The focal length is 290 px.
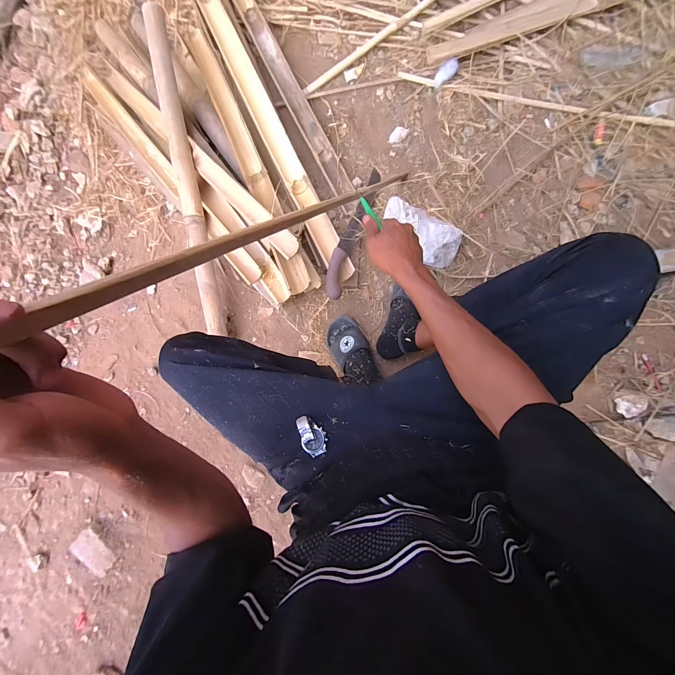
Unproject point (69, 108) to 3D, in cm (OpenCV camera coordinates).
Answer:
(-96.1, -82.0, 104.2)

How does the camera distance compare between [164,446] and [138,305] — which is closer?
[164,446]

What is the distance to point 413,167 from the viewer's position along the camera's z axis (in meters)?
0.807

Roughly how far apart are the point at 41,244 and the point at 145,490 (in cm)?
128.8

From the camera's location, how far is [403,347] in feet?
2.137

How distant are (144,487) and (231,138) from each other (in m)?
0.899

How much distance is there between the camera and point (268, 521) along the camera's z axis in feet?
2.569

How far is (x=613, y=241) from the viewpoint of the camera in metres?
0.359

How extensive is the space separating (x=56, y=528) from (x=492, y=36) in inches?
76.39

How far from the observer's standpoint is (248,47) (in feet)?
2.863

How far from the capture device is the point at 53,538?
0.951m

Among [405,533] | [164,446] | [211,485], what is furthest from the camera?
[211,485]

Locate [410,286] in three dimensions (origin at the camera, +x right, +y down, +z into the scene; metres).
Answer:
(0.096, -0.068, 0.383)

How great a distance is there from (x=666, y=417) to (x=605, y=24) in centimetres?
99.1

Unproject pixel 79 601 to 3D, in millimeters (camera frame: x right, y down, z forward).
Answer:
(-803, 823, 904)

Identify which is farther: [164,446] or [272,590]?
[272,590]

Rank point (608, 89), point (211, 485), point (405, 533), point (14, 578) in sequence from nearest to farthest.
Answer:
point (405, 533) → point (211, 485) → point (608, 89) → point (14, 578)

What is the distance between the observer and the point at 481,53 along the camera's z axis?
30.41 inches

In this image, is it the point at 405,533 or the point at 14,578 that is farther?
the point at 14,578

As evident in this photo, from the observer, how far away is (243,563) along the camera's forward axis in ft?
0.979

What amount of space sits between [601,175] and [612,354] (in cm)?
44.6

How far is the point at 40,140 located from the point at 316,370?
134.3 cm

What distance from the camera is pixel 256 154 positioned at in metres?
0.789
